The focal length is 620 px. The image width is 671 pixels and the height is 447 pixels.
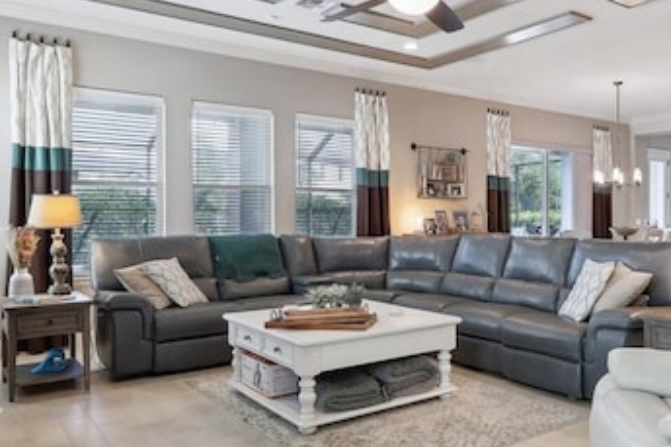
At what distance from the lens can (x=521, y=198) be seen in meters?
9.02

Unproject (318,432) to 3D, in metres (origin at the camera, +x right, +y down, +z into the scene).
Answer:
(-0.08, 1.11, 3.28)

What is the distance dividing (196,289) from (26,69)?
7.53 ft

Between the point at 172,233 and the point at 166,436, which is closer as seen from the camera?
the point at 166,436

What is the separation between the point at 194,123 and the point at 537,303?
12.4 feet

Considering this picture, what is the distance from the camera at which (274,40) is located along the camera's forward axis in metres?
6.26

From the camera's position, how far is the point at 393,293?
5591 millimetres

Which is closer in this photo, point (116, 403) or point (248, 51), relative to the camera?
point (116, 403)

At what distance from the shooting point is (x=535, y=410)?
3.47 m

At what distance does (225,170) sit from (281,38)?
143 cm

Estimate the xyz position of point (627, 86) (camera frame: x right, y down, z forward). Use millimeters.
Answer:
(3735, -1756, 7511)

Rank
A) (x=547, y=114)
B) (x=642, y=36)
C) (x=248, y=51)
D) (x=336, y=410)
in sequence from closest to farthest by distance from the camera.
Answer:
(x=336, y=410)
(x=642, y=36)
(x=248, y=51)
(x=547, y=114)

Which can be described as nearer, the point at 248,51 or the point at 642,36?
the point at 642,36

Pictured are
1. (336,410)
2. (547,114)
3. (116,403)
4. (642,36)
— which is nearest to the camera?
(336,410)

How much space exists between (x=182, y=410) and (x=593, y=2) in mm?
4240

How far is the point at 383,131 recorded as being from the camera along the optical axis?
730cm

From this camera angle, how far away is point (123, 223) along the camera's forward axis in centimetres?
614

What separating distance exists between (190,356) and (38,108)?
8.18 ft

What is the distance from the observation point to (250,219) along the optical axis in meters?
6.69

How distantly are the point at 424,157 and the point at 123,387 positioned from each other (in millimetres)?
4557

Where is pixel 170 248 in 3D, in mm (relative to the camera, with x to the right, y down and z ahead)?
(-1323, 222, 5413)

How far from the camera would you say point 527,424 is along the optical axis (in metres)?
3.24

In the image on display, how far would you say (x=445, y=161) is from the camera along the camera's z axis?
25.8 feet
